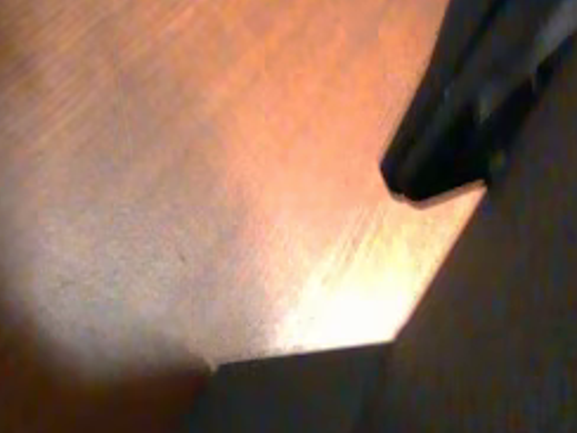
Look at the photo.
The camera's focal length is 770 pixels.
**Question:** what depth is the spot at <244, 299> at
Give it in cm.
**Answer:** 35.8cm, roughly.

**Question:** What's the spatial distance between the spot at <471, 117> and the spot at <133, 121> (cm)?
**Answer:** 14.4cm or so.

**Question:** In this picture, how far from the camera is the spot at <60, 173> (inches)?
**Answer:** Looks like 10.9in.

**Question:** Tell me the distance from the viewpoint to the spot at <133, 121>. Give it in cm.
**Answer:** 31.8cm or so.

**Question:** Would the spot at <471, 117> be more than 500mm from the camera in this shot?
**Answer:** no

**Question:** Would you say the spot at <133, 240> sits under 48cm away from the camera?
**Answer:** yes

